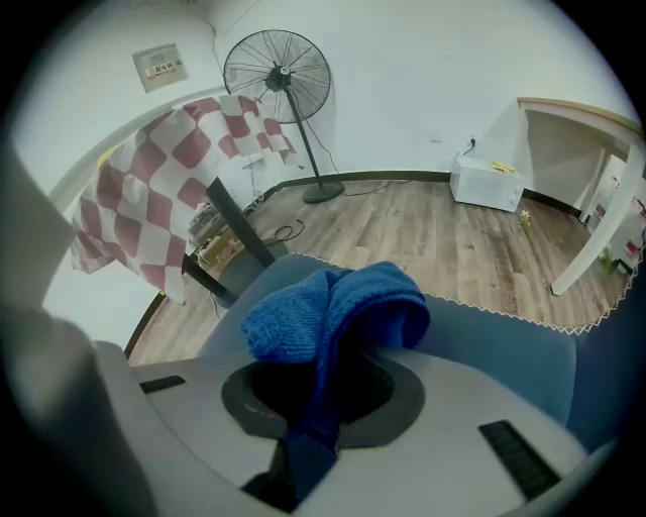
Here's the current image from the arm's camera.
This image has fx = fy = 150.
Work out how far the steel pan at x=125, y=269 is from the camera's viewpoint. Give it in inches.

No steel pan in this image.

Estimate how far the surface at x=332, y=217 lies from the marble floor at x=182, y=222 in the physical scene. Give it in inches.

Not found.

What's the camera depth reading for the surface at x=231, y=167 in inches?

54.7

